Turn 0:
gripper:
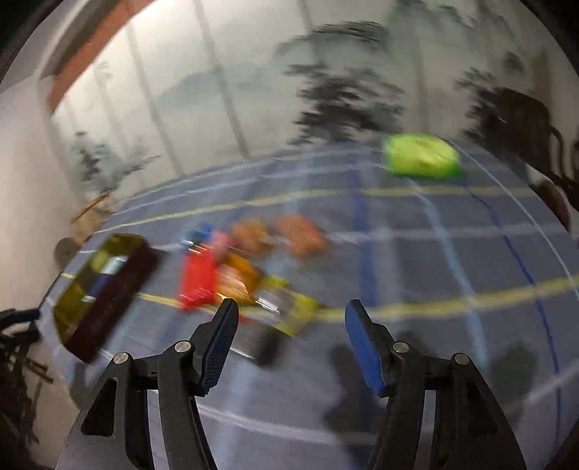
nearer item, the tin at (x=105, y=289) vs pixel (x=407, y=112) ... The tin at (x=105, y=289).
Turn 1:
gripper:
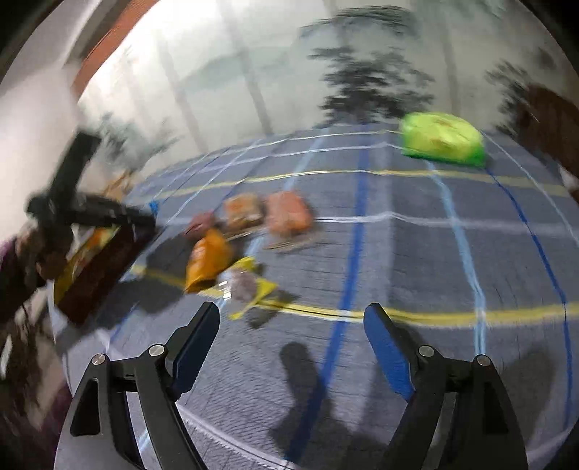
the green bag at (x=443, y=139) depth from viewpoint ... 24 cm.
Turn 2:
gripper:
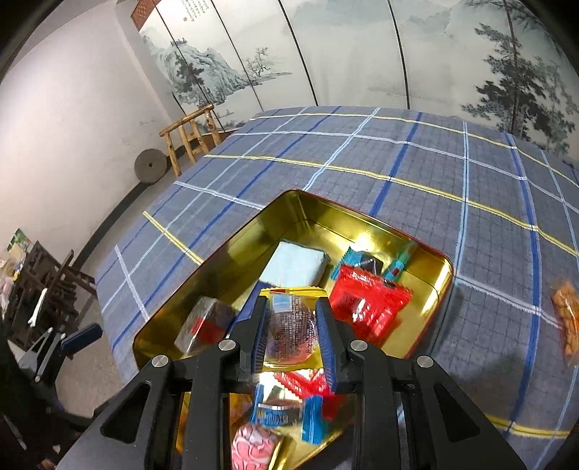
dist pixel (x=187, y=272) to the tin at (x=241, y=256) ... 10 cm.
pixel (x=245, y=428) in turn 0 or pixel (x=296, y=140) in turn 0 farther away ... Pixel (x=296, y=140) in turn 0.
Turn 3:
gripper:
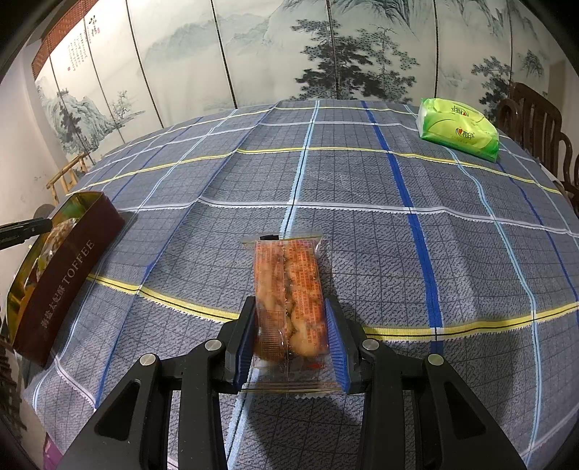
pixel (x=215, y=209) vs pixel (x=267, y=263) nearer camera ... Pixel (x=267, y=263).
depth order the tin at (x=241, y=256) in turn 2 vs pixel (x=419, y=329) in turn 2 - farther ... The tin at (x=241, y=256) in turn 2.
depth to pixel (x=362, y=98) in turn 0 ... 85 cm.
